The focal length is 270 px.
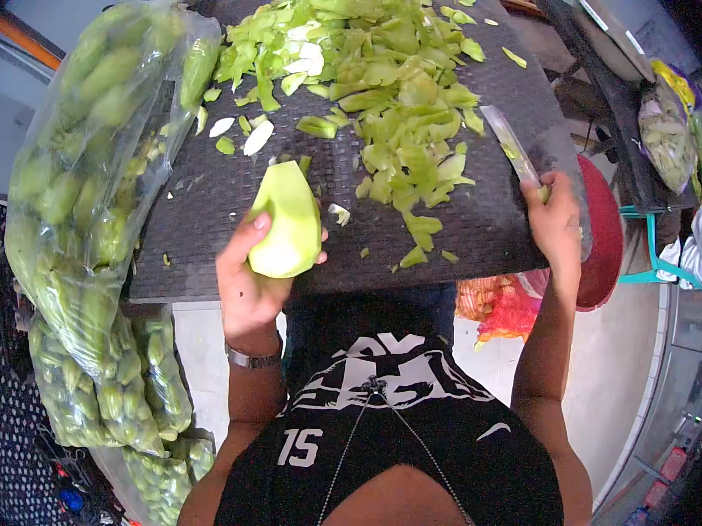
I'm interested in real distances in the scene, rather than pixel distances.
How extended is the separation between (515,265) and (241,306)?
375mm

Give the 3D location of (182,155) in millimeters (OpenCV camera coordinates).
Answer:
(-268, -174, 349)

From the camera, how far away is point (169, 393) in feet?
2.859

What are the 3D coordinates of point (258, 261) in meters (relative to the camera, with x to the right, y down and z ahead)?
(-0.084, -0.001, 0.238)

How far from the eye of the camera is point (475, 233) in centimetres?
35.4

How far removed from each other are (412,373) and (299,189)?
0.838 ft

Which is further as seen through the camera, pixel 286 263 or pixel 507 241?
pixel 507 241

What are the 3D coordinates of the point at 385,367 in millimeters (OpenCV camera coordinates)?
(48, 143, 349)

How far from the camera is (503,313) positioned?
0.692m

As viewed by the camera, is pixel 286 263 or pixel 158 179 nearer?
pixel 286 263

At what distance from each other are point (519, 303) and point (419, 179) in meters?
0.578

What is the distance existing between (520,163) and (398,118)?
0.199 meters

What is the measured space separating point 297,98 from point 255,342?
0.354 meters

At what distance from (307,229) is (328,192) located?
13.6 centimetres

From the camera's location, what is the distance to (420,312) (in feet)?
1.279

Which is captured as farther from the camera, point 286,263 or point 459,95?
point 459,95

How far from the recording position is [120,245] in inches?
11.73

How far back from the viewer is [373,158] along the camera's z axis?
0.348 meters

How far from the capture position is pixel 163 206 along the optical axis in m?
0.349

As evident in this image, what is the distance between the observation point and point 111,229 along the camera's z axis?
0.276m

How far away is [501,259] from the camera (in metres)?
0.356
